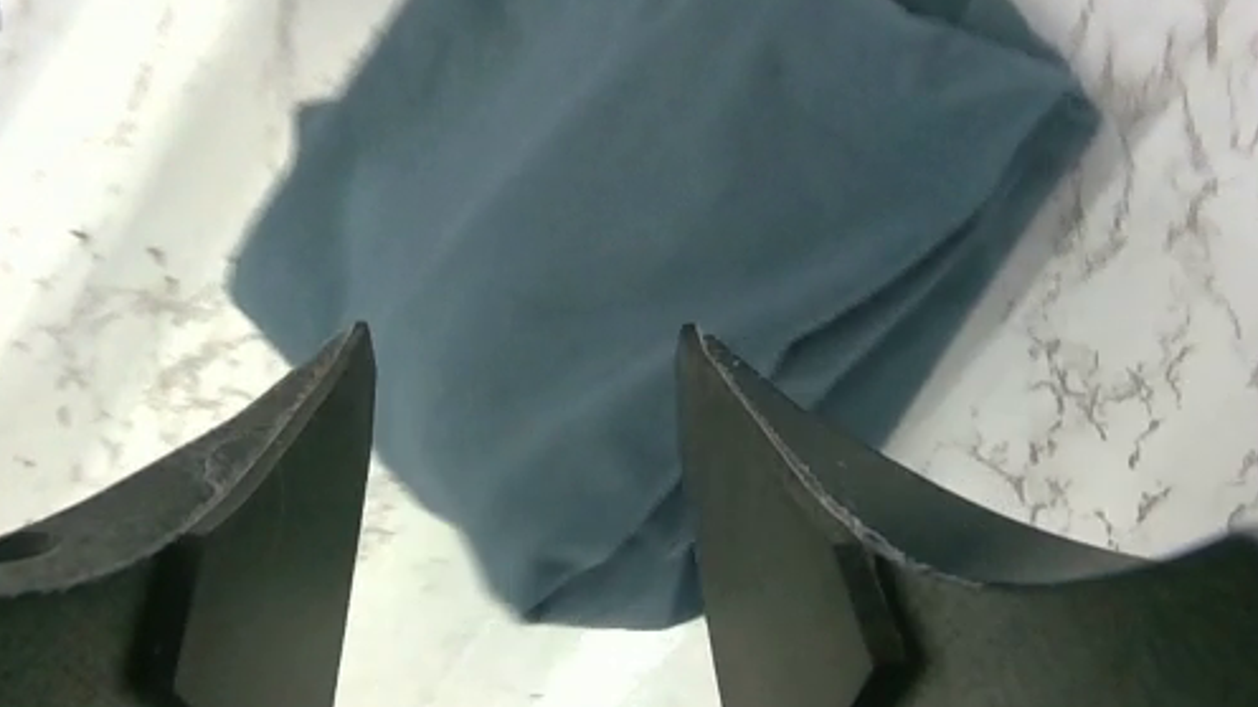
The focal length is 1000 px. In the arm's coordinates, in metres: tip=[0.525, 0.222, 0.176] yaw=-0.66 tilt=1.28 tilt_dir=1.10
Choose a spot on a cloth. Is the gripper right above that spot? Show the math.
Cloth: at (627, 122)
Spot straight below the gripper: (814, 461)
Offset right in the picture: about -0.021 m
Offset up in the picture: about 0.081 m
Picture right, in the arm's axes = (cos(yaw), sin(yaw)) = (cos(-0.66), sin(-0.66)) = (0.790, -0.613)
Picture up, in the arm's axes = (-sin(yaw), cos(yaw)) = (0.613, 0.790)
Move = offset right * picture right + offset up * picture up = -0.021 * (0.790, -0.613) + 0.081 * (0.613, 0.790) = (0.033, 0.077) m
Target = tip + move = (0.525, 0.222) + (0.033, 0.077) = (0.558, 0.299) m
Length of the move = sqrt(0.033^2 + 0.077^2) = 0.084 m
Lined up (within 0.02 m)? 0.084 >= 0.02, so no
